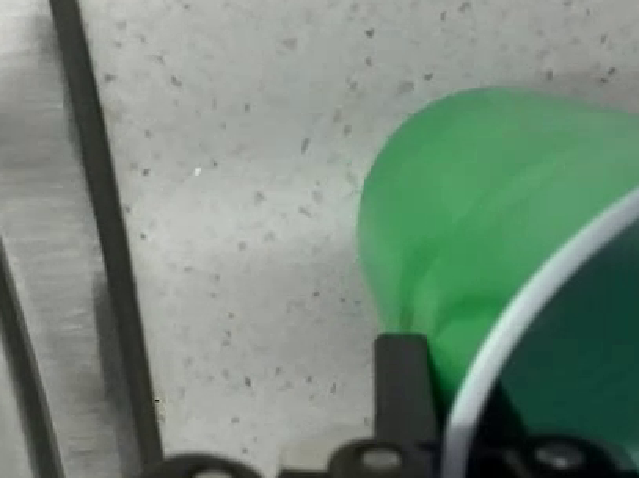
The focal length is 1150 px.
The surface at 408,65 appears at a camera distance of 286 millimeters.
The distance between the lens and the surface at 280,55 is 281 millimeters.
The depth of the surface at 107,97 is 279 millimeters.
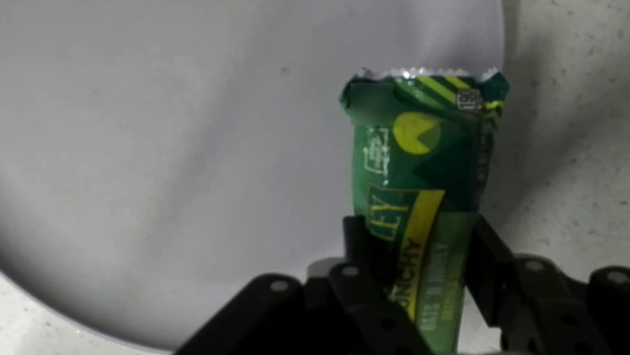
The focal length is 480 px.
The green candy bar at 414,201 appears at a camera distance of 141 millimeters.
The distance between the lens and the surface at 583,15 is 198 millimeters.
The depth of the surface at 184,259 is 238 millimeters.
